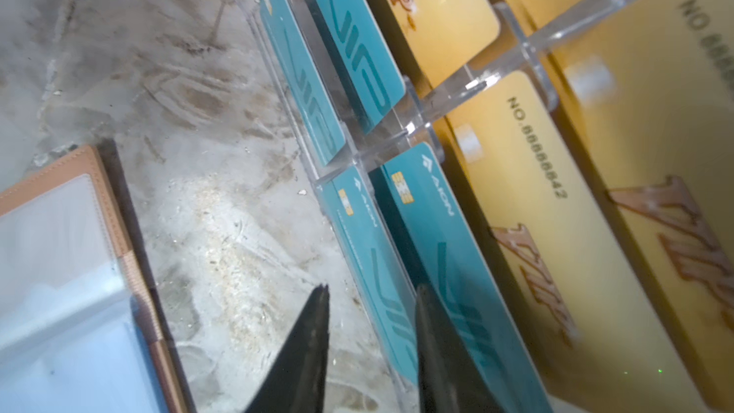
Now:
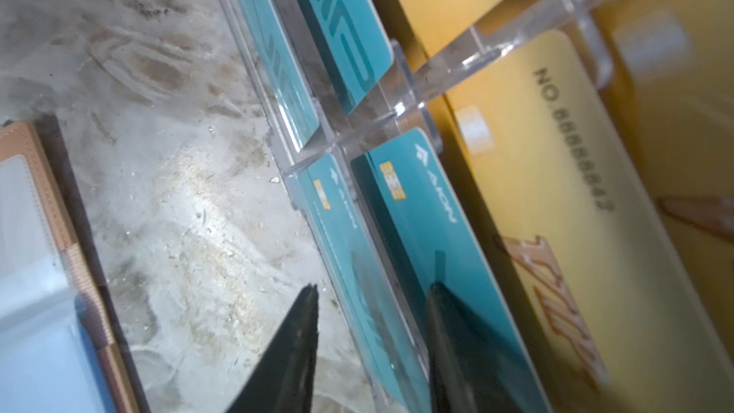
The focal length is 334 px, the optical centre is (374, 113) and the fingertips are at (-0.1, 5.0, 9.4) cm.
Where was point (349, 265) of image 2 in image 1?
[369, 262]
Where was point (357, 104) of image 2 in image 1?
[374, 125]
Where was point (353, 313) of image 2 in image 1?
[372, 308]
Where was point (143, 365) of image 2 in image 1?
[187, 359]
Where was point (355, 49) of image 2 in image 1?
[374, 81]
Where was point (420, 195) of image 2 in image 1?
[425, 197]
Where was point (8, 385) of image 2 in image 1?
[73, 378]
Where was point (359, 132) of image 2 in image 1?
[374, 149]
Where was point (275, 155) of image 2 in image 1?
[305, 169]
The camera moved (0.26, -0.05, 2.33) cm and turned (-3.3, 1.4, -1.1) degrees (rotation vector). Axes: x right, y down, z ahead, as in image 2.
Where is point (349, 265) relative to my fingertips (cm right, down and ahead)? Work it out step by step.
Same point in image 1: (369, 262)
Lens distortion: small
Without the rotation = (369, 262) rotated by (3.3, -1.4, 1.1) degrees = (358, 239)
Disparity in y = 239 - 265 = -26 px
Pixels from centre = 239 - 113 = 126 px
Depth = (focal length * move down - pixels from centre * move ahead) / disparity = (334 * (-0.05) - 126 * 2.33) / (-26) = (-16.7 - 293.58) / (-26) = -310.28 / (-26) = 11.9 cm
Right of the camera ≈ -0.9 cm
Down from the camera ≈ 5.1 cm
From the fingertips = (right, down, depth) - fingertips = (-0.9, 5.1, 11.9) - (-0.1, 5.0, 9.4) = (-0.8, 0.1, 2.5) cm
Is that point where the fingertips would close? no
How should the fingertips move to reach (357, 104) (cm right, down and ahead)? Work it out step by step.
Same point in image 1: (374, 125)
Lens distortion: small
Without the rotation = (374, 125) rotated by (3.3, -1.4, 1.1) degrees = (366, 106)
Disparity in x = 366 - 357 = 9 px, too small to triangulate
Depth ≈ 10.3 cm
Right of the camera = (x - centre x) * depth / focal length = (357 - 374) * 10.3 / 334 = -0.5 cm
Down from the camera = (y - centre y) * depth / focal length = (104 - 113) * 10.3 / 334 = -0.3 cm
From the fingertips = (right, down, depth) - fingertips = (-0.5, -0.3, 10.3) - (-0.1, 5.0, 9.4) = (-0.4, -5.3, 0.9) cm
Is that point where the fingertips would close? no
